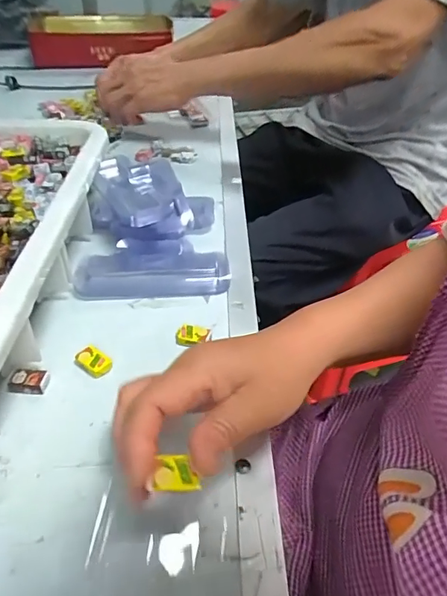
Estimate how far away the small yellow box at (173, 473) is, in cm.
22.3
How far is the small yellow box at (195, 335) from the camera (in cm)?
36.5
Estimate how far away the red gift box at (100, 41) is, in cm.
98.9
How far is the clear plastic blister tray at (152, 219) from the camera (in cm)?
45.0
